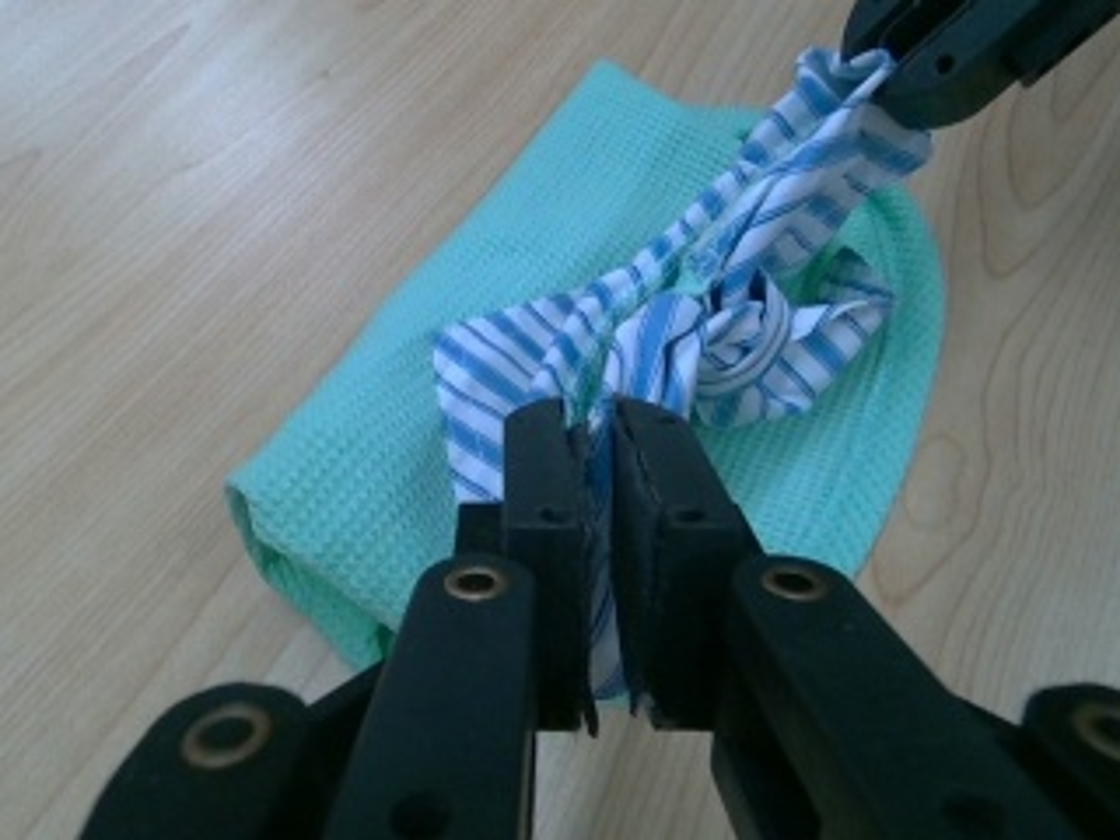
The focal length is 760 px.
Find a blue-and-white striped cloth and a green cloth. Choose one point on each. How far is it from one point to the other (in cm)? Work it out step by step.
Blue-and-white striped cloth: pixel (684, 334), depth ≈ 12.9 cm
Green cloth: pixel (337, 495), depth ≈ 15.3 cm
Gap across the image ≈ 7.1 cm
Depth gap = 15.3 - 12.9 = 2.4 cm
Distance = sqrt(gap across the image^2 + depth gap^2) = sqrt(7.1^2 + 2.4^2) = 7.5 cm
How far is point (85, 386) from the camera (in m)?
0.199
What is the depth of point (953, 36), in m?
0.131
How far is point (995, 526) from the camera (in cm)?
16.7
